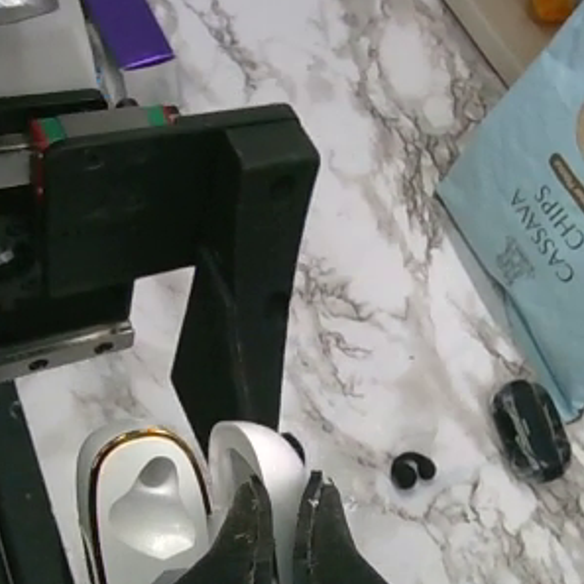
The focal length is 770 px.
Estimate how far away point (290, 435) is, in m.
0.467
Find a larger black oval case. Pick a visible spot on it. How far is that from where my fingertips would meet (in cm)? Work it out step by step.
Where the fingertips would meet: at (294, 499), depth: about 14.9 cm
Larger black oval case: at (531, 429), depth: about 46.9 cm
Forward = object depth - fingertip depth = 46.9 - 14.9 = 32.0 cm
Right of the fingertips: about 13.1 cm
Down from the fingertips: about 0.0 cm
Total distance = sqrt(forward^2 + right^2 + down^2) = sqrt(32.0^2 + 13.1^2 + 0.0^2) = 34.6 cm
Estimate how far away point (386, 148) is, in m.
0.571
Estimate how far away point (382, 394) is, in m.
0.497
